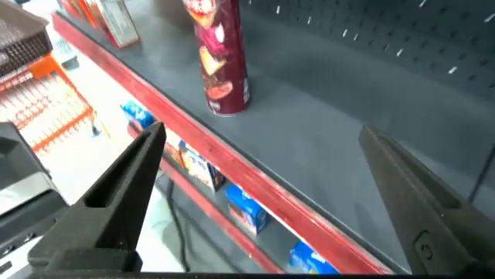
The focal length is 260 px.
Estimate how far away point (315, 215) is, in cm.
27.5
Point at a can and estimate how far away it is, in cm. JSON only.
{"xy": [215, 15], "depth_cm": 24.8}
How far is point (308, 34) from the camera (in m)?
0.483
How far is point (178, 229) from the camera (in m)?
1.218
